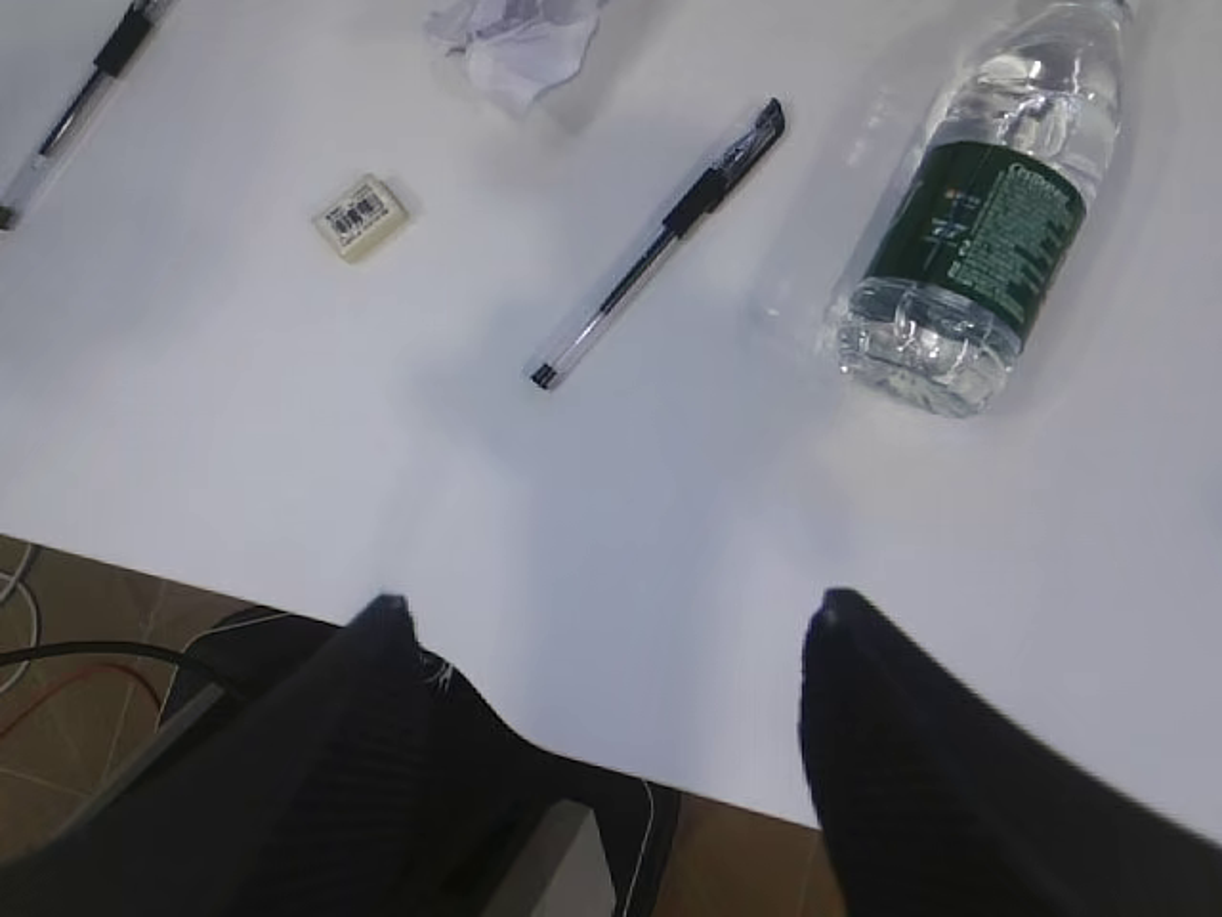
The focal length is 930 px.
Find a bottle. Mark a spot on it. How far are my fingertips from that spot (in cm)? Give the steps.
Where the fingertips would meet: at (605, 618), depth ≈ 12.1 cm
Bottle: at (974, 218), depth ≈ 31.3 cm
Forward = object depth − fingertip depth = 31.3 − 12.1 = 19.2 cm
Right of the fingertips ≈ 12.1 cm
Down from the fingertips ≈ -9.3 cm
Distance = √(forward² + right² + down²) = √(19.2² + 12.1² + (-9.3)²) = 24.5 cm
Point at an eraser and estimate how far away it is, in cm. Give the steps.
Pixel: (359, 214)
Opposite edges: (331, 244), (392, 192)
Span in pixels = √((392 − 331)² + (244 − 192)²) = 80 px
True span ≈ 3.3 cm
Depth = focal length × true span / span in pixels = 930 × 3.3 / 80 = 38.4 cm
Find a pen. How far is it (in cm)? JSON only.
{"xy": [659, 251], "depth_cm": 38.0}
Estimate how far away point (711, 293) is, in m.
0.379
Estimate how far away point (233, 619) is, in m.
1.056
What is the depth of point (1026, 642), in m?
0.345
